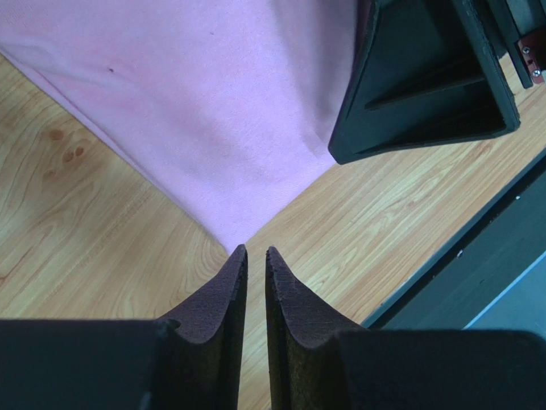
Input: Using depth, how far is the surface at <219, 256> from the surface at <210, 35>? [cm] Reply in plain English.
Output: In the real scene, the surface at <219, 256> and the surface at <210, 35> are separated by 12.3 centimetres, point to point.
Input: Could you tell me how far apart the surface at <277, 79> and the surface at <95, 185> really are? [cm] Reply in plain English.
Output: The segment joining the surface at <277, 79> and the surface at <95, 185> has a length of 10.2 centimetres.
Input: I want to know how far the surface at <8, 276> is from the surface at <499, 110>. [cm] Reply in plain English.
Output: The real-world distance between the surface at <8, 276> and the surface at <499, 110> is approximately 22.3 centimetres.
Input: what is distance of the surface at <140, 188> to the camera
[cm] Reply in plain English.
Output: The camera is separated from the surface at <140, 188> by 18.2 centimetres.
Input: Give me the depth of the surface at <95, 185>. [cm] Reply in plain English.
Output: By my estimate, the surface at <95, 185> is 17.1 centimetres from the camera.
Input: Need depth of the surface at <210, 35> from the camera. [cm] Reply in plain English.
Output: By my estimate, the surface at <210, 35> is 16.1 centimetres from the camera.
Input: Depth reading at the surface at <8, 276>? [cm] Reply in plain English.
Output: The surface at <8, 276> has a depth from the camera of 17.2 centimetres.
